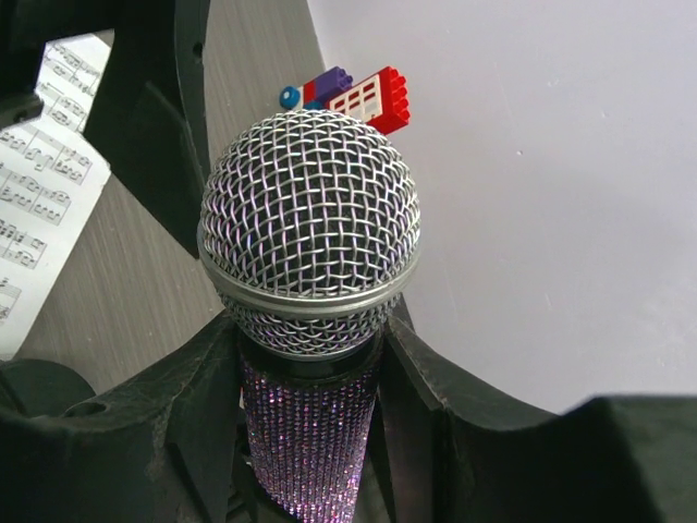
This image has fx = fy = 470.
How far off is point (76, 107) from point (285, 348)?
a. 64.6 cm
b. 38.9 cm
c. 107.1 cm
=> b
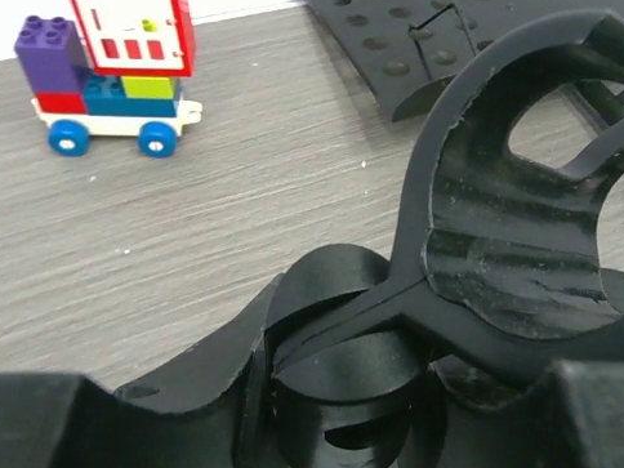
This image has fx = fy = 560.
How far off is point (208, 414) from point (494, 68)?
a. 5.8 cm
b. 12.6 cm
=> a
